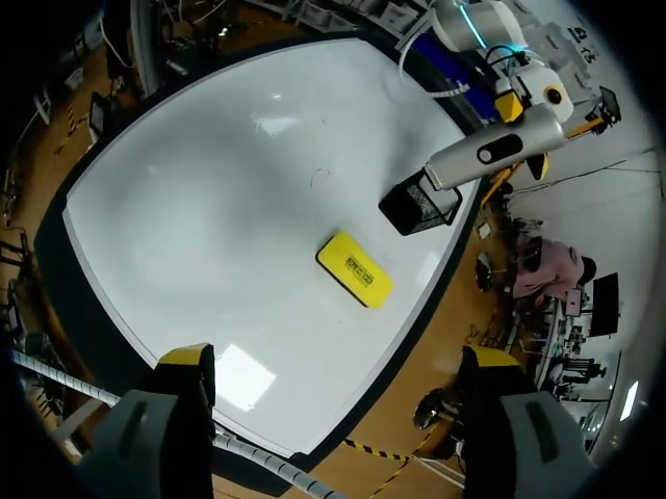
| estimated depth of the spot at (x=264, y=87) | 29.8 centimetres |
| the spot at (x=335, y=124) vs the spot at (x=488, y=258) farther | the spot at (x=488, y=258) |
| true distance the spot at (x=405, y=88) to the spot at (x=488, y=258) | 188.9 centimetres |
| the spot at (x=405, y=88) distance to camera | 45.5 centimetres |
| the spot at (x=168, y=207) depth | 22.0 centimetres |
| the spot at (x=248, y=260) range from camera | 25.7 centimetres |
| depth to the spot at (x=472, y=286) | 162.2 centimetres |
